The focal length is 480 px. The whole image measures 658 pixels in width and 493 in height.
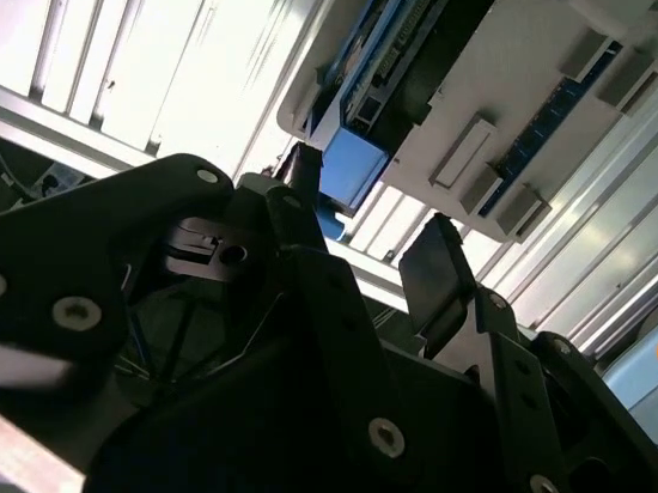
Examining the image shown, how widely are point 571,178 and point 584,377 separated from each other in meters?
0.287

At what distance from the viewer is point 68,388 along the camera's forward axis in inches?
2.48

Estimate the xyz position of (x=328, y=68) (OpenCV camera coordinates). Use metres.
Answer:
(0.000, -0.112, 0.296)

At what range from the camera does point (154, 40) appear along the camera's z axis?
0.299 meters

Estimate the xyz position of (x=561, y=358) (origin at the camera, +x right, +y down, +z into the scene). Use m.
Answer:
(0.056, 0.027, 0.113)

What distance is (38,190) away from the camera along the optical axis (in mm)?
1221

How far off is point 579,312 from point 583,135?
175 millimetres

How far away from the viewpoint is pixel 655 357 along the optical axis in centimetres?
39.9

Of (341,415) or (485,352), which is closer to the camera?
(341,415)

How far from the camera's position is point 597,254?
15.46 inches

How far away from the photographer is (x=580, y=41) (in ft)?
0.962

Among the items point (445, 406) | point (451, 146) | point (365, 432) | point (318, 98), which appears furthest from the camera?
point (451, 146)

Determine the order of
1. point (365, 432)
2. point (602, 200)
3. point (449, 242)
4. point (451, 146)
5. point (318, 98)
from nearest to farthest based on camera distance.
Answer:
point (365, 432) < point (449, 242) < point (318, 98) < point (451, 146) < point (602, 200)

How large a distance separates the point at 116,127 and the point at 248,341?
0.936 ft

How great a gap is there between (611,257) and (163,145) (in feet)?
1.219

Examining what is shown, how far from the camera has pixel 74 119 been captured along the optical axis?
32.5 cm

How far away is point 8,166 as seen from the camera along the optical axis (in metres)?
1.199

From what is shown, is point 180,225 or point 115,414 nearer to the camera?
point 115,414

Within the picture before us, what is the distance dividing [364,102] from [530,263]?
284mm

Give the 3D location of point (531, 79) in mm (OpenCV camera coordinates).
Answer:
(135, -111, 307)

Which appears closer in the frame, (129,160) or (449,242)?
(449,242)

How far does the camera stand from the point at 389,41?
0.536 ft

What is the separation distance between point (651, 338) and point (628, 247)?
0.260 ft
